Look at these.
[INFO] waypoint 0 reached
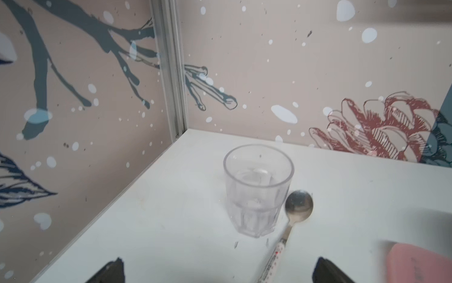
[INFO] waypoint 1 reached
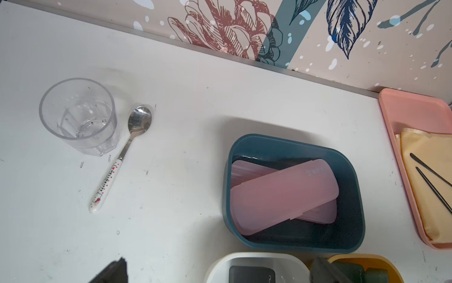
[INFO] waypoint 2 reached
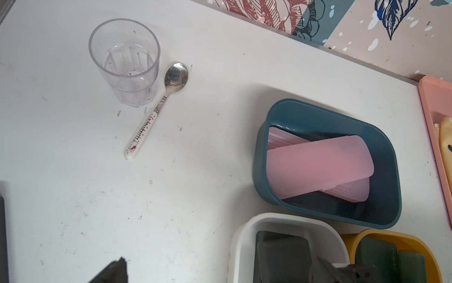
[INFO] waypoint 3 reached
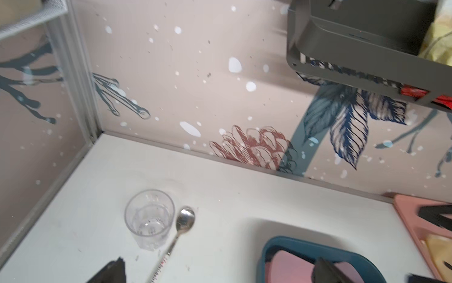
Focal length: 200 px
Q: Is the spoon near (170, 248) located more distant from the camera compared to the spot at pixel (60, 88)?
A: No.
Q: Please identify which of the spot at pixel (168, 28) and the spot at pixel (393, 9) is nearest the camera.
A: The spot at pixel (393, 9).
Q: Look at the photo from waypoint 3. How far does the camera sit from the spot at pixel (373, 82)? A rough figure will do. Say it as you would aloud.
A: Thirty-one centimetres.
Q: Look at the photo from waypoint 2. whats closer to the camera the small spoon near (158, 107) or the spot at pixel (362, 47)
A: The small spoon near (158, 107).
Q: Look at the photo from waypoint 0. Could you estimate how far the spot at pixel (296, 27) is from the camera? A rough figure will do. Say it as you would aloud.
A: Forty-two centimetres.
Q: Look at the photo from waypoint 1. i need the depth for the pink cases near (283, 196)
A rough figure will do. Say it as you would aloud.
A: Thirty-five centimetres.
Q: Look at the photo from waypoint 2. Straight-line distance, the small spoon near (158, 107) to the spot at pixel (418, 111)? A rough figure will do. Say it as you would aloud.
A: Sixty-two centimetres.
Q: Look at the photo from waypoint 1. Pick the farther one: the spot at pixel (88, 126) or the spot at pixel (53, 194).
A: The spot at pixel (88, 126).
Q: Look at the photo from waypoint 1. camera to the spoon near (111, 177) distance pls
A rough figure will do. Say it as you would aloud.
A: Thirty-one centimetres.
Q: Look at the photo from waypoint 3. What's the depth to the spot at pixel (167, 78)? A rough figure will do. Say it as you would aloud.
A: Forty-nine centimetres.
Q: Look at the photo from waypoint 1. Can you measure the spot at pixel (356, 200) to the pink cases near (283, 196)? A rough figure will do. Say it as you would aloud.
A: Thirteen centimetres.
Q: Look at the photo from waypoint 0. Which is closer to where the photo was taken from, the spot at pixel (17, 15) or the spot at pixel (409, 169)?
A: The spot at pixel (17, 15).
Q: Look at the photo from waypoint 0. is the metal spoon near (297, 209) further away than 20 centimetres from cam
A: Yes.
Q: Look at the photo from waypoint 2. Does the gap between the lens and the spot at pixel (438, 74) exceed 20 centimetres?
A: Yes.
